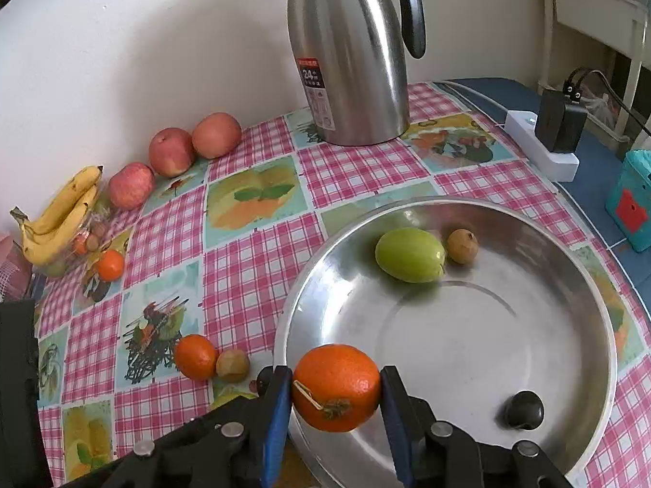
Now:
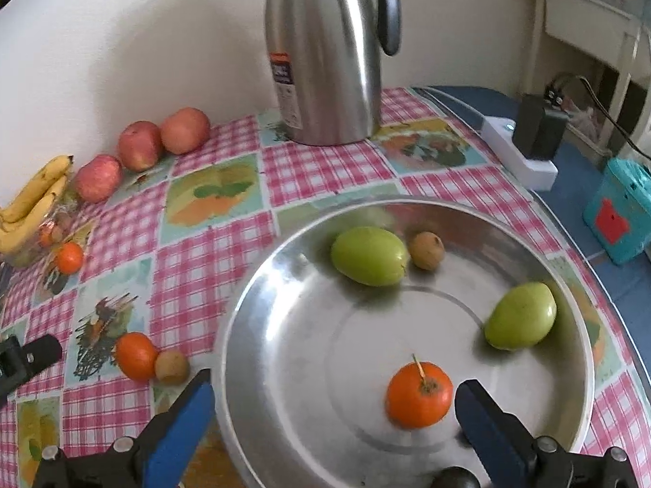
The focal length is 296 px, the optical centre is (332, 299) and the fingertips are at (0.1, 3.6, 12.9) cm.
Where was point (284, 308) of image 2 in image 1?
[335, 305]
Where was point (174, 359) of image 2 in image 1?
[236, 357]
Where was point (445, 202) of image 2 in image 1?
[478, 199]
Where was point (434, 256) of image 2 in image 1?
[469, 251]
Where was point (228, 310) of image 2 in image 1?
[285, 311]
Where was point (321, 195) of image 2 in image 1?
[362, 196]
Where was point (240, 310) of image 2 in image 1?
[296, 310]
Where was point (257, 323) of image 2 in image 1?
[312, 320]
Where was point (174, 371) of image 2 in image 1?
[236, 369]
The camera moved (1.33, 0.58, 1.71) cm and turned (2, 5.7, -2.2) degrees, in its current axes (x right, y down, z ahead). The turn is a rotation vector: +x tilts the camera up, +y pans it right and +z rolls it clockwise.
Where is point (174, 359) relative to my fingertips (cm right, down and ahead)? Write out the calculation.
Match in image 1: (236, 357)
Lens distortion: too large to triangulate
Depth by eye ≈ 17.1 cm
Right of the camera ≈ -10.3 cm
Down from the camera ≈ 4.0 cm
From the fingertips = (right, down, depth) − fingertips = (-10.3, 4.0, 17.1) − (0.1, 3.6, 12.9) = (-10.4, 0.4, 4.2) cm
Is that point where the fingertips would close? no
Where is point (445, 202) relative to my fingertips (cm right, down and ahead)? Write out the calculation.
Match in image 1: (478, 199)
Lens distortion: too large to triangulate
Depth by eye ≈ 19.7 cm
Right of the camera ≈ 8.3 cm
Down from the camera ≈ -7.1 cm
From the fingertips = (right, down, depth) − fingertips = (8.3, -7.1, 19.7) − (0.1, 3.6, 12.9) = (8.2, -10.7, 6.8) cm
Is that point where the fingertips would close? no
